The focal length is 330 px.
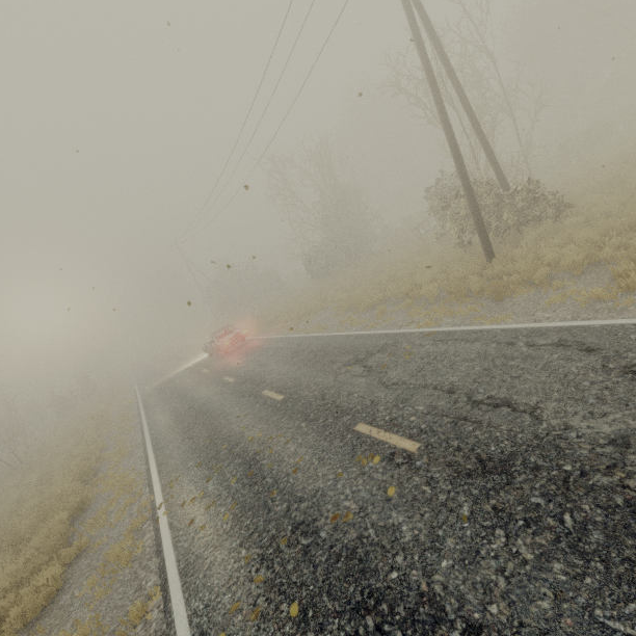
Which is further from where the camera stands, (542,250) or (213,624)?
(542,250)

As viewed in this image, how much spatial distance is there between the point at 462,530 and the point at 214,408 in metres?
9.52

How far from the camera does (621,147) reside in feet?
54.1

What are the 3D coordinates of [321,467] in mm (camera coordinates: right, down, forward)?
(61, 2498, 5637)

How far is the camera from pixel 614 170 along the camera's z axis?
1347 cm

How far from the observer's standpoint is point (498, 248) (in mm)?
12696

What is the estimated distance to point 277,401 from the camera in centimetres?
917

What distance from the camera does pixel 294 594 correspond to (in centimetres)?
387

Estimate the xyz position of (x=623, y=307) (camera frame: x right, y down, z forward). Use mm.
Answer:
(5395, -200, 5847)

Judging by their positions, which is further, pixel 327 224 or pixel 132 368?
pixel 132 368

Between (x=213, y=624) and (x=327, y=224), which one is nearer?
(x=213, y=624)

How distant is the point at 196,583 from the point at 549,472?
16.1 ft

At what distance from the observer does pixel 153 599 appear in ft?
17.0

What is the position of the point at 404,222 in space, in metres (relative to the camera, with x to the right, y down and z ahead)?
(7.20, -7.93, 27.41)

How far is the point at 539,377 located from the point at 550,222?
8110 millimetres

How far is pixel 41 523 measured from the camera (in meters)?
9.23

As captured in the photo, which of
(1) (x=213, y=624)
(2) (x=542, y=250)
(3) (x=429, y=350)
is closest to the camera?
(1) (x=213, y=624)

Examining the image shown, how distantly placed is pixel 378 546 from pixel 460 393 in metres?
2.74

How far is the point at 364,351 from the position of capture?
31.0ft

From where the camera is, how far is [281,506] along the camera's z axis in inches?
209

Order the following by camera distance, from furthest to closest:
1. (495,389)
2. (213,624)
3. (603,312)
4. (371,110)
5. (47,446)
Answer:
(371,110) → (47,446) → (603,312) → (495,389) → (213,624)

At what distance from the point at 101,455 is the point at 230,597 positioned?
13.1 metres
